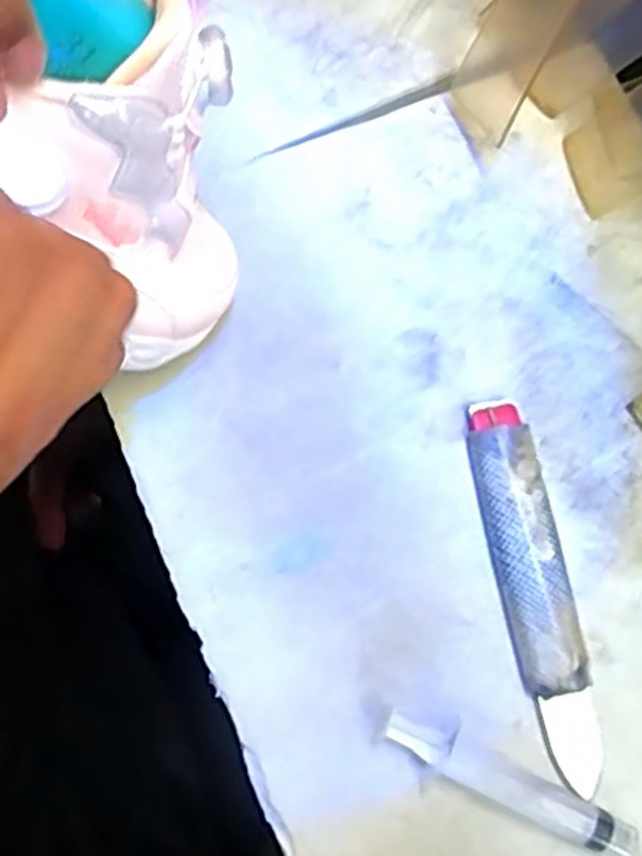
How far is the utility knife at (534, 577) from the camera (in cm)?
36.0
